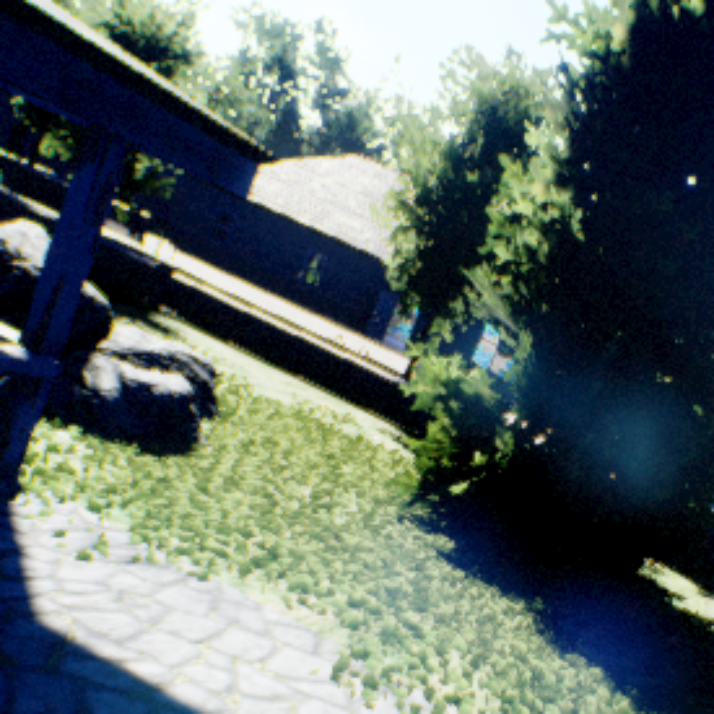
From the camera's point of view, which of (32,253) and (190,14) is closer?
(32,253)

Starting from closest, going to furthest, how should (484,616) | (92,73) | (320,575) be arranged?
(92,73) < (320,575) < (484,616)

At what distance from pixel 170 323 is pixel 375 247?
2252 cm

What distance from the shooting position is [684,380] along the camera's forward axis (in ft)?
32.5

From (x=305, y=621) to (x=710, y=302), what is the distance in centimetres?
687

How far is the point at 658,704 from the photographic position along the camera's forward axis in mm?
6776

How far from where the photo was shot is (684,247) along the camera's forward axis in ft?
35.5

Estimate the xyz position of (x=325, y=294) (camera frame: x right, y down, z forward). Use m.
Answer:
(-1.09, -2.61, 40.63)

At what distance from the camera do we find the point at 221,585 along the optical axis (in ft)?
20.5

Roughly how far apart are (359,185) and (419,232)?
26.1 m

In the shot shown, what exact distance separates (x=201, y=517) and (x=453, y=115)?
41.0 feet

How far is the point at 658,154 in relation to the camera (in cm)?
1092

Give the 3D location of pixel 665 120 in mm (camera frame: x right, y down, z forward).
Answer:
(4031, -3026, 10840)

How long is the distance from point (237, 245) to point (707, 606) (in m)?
33.8

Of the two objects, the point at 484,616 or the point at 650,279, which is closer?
the point at 484,616

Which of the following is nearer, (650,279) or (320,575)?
(320,575)

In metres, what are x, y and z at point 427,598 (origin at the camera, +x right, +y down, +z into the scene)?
(0.63, 2.19, 7.33)

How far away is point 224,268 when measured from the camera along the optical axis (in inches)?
1686

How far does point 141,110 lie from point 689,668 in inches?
289

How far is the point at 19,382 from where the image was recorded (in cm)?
633

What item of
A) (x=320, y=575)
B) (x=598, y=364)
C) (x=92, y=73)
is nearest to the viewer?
(x=92, y=73)

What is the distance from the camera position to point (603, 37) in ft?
36.0

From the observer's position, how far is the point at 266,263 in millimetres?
41976
